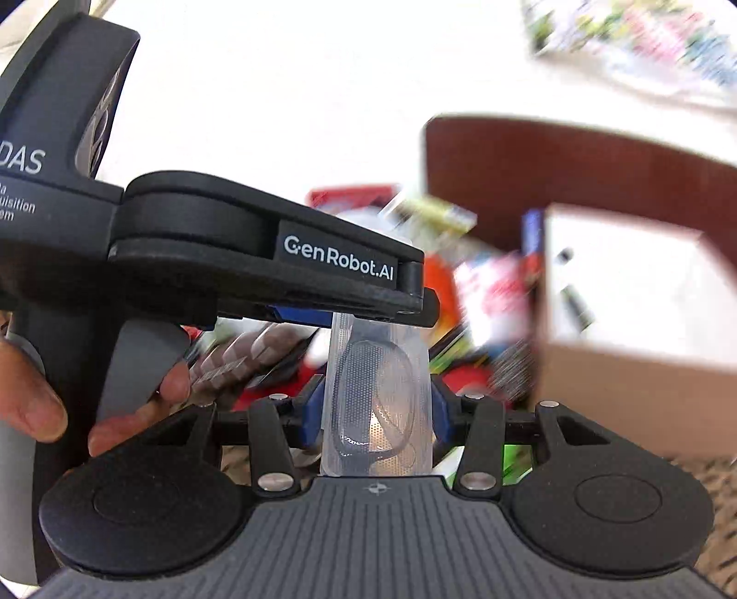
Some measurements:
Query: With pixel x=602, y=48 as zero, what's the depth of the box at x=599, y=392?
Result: -7.5 centimeters.
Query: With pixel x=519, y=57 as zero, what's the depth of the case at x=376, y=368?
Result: -25.0 centimeters.
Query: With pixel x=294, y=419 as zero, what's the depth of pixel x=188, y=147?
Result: 56.3 centimeters.
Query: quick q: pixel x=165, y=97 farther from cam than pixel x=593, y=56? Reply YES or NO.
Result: YES.
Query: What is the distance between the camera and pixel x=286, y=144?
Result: 57.8 centimeters.
